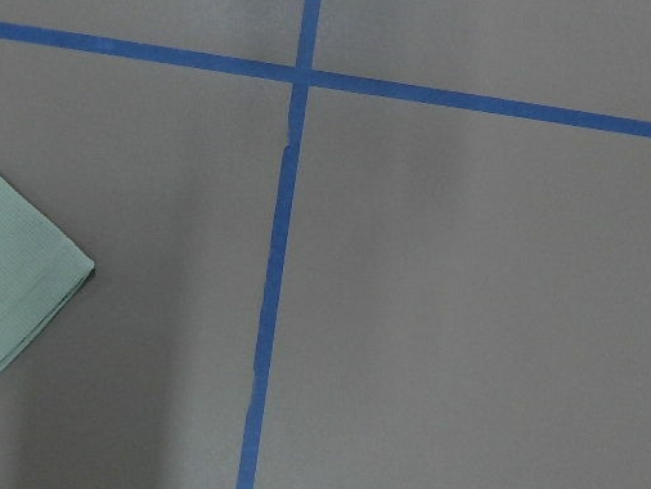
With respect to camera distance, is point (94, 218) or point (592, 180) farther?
point (592, 180)

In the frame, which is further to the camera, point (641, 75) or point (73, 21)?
point (641, 75)

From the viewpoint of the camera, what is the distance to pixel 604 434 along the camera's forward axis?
382 mm

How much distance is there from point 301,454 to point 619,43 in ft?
1.085

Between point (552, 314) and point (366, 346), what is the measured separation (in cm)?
12.0

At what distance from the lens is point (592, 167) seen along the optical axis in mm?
386

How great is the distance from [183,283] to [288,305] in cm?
6.5

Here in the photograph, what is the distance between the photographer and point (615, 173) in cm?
38.7

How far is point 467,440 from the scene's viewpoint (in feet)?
1.223

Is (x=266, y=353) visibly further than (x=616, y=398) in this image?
No

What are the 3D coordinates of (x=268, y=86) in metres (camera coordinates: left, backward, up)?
(0.035, -0.364, 0.097)

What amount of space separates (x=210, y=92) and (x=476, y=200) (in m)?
0.179

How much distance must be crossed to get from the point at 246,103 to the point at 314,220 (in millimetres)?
83

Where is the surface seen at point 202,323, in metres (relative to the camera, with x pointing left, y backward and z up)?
(0.074, -0.357, -0.048)

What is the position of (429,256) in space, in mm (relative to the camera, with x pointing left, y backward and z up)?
(-64, -373, -8)

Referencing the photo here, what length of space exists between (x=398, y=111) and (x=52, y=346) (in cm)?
25.3

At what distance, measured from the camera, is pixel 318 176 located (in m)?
0.366

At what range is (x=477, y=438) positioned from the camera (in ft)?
1.225

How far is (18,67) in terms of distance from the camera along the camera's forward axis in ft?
1.142

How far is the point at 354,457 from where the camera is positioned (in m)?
0.365

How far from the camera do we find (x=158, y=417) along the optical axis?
35.3cm
